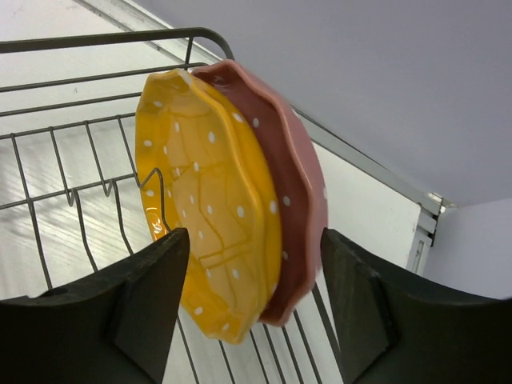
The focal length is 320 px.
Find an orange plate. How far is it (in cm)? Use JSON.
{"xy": [204, 200], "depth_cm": 19.8}
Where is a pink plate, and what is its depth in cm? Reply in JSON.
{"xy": [294, 175], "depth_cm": 16.8}
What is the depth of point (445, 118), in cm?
32.7
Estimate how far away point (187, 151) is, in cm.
20.5
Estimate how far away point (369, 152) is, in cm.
43.3
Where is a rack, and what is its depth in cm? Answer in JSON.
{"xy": [81, 79], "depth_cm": 30.5}
